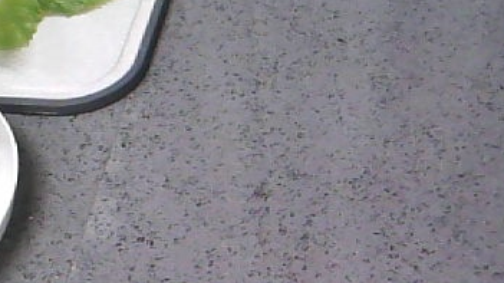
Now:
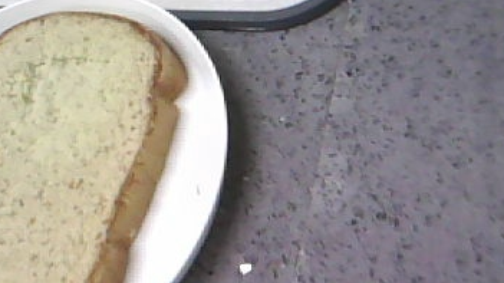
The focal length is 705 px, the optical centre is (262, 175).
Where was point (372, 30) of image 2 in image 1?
[143, 118]
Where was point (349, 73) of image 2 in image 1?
[123, 145]
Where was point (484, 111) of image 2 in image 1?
[221, 170]
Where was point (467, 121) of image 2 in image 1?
[208, 176]
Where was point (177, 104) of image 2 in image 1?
out of view
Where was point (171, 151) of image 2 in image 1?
out of view
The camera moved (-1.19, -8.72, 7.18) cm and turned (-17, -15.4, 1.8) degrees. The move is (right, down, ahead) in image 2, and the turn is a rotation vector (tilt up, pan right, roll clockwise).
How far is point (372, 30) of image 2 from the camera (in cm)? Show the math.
In image 1: (143, 118)
Lens distortion: small
Without the rotation = (143, 118) rotated by (17, 15.4, -1.8) degrees = (328, -103)
Disparity in y = -103 - 30 = -133 px
Pixels from centre = -103 - 175 = -278 px
Depth = (focal length * move down - pixels from centre * move ahead) / disparity = (705 * (-8.72) - (-278) * 7.18) / (-133) = (-6147.6 - (-1996.04)) / (-133) = -4151.56 / (-133) = 31.2 cm
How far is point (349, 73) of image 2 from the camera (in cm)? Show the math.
In image 1: (123, 145)
Lens distortion: small
Without the rotation = (123, 145) rotated by (17, 15.4, -1.8) degrees = (309, -71)
Disparity in y = -71 - 73 = -144 px
Pixels from centre = -71 - 175 = -246 px
Depth = (focal length * move down - pixels from centre * move ahead) / disparity = (705 * (-8.72) - (-246) * 7.18) / (-144) = (-6147.6 - (-1766.28)) / (-144) = -4381.32 / (-144) = 30.4 cm
